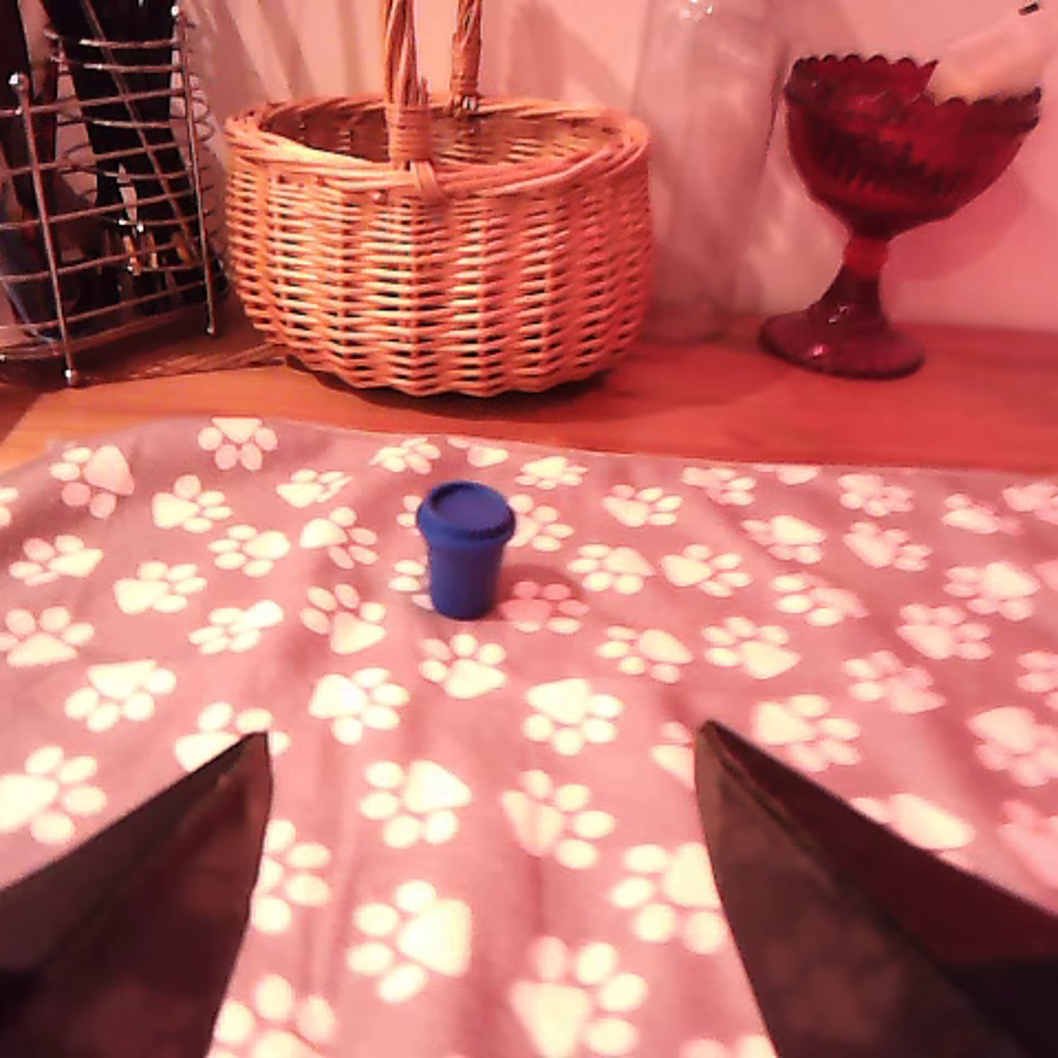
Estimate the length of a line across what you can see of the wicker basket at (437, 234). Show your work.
Real span ~ 20.9 cm
Edges: (228, 199), (649, 199)
Span in pixels = 649 - 228 = 421 px
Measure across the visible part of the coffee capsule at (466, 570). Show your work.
Real span ~ 5.1 cm
Edges: (466, 481), (466, 620)
Span in pixels = 620 - 481 = 139 px
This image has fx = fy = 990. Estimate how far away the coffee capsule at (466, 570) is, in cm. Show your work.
Distance from the camera = focal length * real span / span in pixels = 990 * 5.1 / 139 = 36.3 cm
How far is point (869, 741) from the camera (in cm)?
31.9
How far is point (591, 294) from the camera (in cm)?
48.0
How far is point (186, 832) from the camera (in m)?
0.099
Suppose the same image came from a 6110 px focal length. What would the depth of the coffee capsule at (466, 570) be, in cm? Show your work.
Distance from the camera = focal length * real span / span in pixels = 6110 * 5.1 / 139 = 224.2 cm
